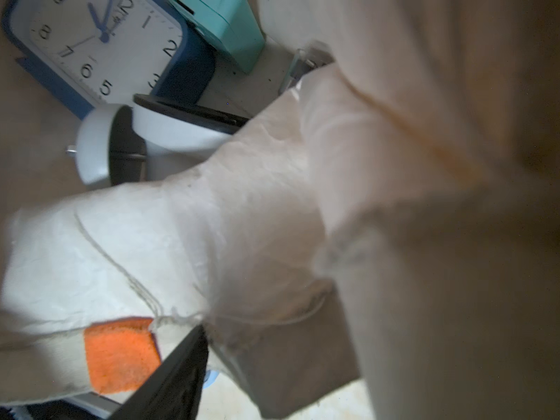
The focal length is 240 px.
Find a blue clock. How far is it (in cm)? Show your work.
Location: (103, 47)
Endpoints: (18, 59), (214, 59)
Apparent size = 214 − 18 = 196 px
Actual size ≈ 15.6 cm
Distance = focal length × actual size ÷ apparent size = 240 × 15.6 ÷ 196 = 19.1 cm
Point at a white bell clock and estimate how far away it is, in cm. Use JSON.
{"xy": [172, 130], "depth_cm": 9.9}
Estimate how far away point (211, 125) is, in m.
0.10
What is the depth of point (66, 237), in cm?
9.2
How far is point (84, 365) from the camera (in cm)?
10.9
